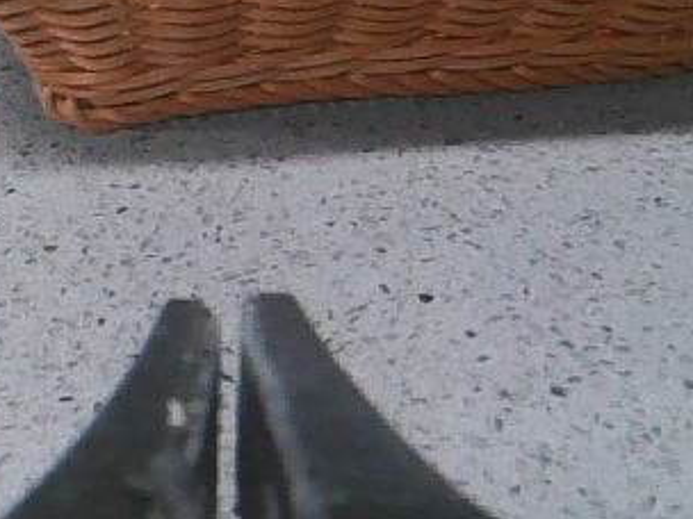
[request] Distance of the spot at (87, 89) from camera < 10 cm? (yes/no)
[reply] no
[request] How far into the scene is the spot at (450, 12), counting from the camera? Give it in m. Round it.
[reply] 0.24 m, roughly.
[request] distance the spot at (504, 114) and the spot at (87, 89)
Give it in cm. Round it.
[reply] Best guess: 10 cm.
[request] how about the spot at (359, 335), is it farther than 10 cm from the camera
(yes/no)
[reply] yes
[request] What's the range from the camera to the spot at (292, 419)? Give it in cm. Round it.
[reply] Depth: 9 cm.
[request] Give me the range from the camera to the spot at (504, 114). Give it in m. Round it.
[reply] Its depth is about 0.27 m.
